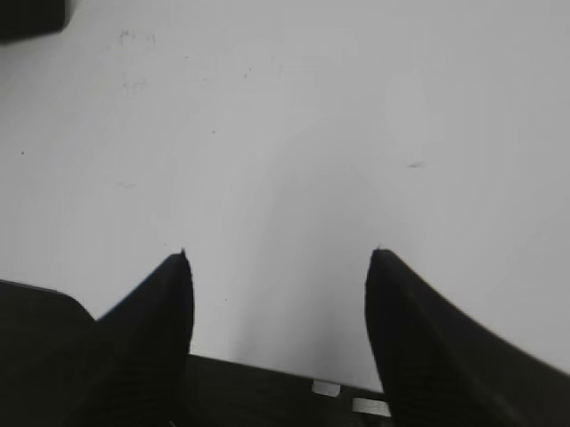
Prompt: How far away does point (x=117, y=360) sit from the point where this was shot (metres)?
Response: Approximately 0.071 metres.

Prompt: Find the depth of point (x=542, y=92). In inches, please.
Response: Roughly 15.6 inches.

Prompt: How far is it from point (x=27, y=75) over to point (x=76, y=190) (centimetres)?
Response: I get 12.1 centimetres.

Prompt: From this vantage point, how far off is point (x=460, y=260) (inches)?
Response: 13.0 inches from the camera.

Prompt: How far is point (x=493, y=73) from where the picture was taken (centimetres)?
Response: 40.2 centimetres.

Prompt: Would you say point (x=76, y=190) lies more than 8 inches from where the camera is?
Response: Yes

